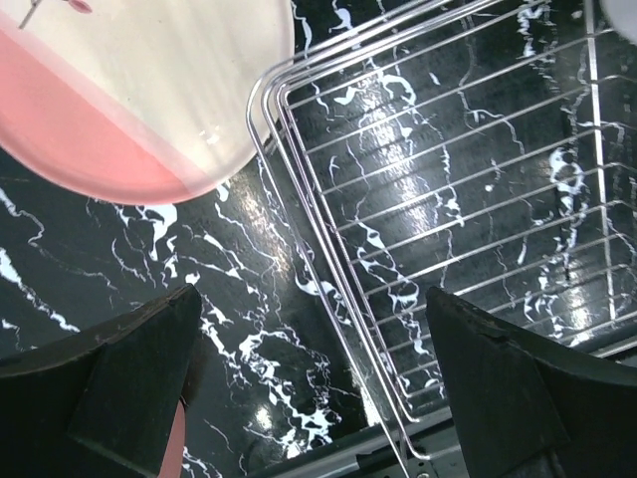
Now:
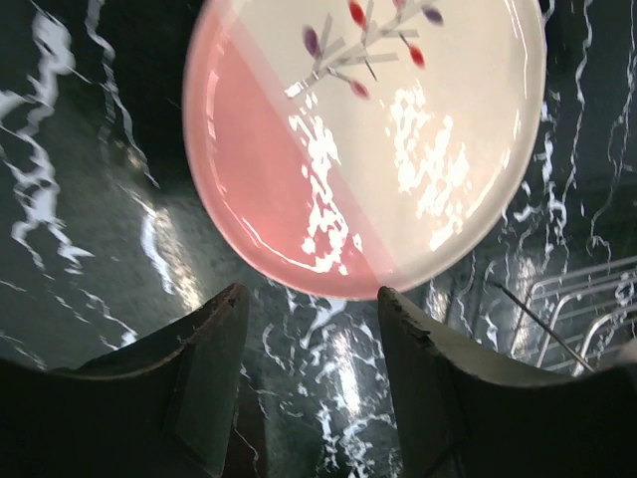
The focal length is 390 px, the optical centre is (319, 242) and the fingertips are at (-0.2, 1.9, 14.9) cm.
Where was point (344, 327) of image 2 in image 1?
[186, 237]
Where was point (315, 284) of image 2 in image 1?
[133, 195]
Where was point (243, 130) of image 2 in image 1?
out of view
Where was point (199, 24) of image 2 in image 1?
out of view
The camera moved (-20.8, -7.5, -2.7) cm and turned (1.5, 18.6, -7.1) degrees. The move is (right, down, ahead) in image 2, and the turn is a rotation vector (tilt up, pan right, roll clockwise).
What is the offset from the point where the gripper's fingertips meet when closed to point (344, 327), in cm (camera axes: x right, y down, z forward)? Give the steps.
Match in image 1: (186, 237)
Lens distortion: small
Corrected for the turn = (186, 237) rotated by (-1.5, -18.6, 7.1) degrees = (22, 219)
Disparity in x = 22 - 344 = -322 px
Pixels from centre = 22 - 319 = -297 px
Depth = (focal length * move right - pixels from centre * move ahead) / disparity = (390 * (-20.8) - (-297) * (-2.7)) / (-322) = (-8112 - 801.9) / (-322) = -8913.9 / (-322) = 27.7 cm
Right of the camera = (x - centre x) * depth / focal length = (344 - 319) * 27.7 / 390 = 1.8 cm
Down from the camera = (y - centre y) * depth / focal length = (327 - 242) * 27.7 / 390 = 6.0 cm
Offset = (right, down, depth) - fingertips = (1.8, 6.0, 27.7) - (-0.2, 1.9, 14.9) = (2.0, 4.1, 12.8) cm
Would closing now pinch that exact spot? no
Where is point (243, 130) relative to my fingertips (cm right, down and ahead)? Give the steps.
Match in image 1: out of view, so can't triangulate
Estimated depth ~ 19.0 cm
Right of the camera = (x - centre x) * depth / focal length = (243 - 319) * 19.0 / 390 = -3.7 cm
Down from the camera = (y - centre y) * depth / focal length = (130 - 242) * 19.0 / 390 = -5.5 cm
Offset = (right, down, depth) - fingertips = (-3.7, -5.5, 19.0) - (-0.2, 1.9, 14.9) = (-3.5, -7.4, 4.1) cm
Would closing now pinch that exact spot? no
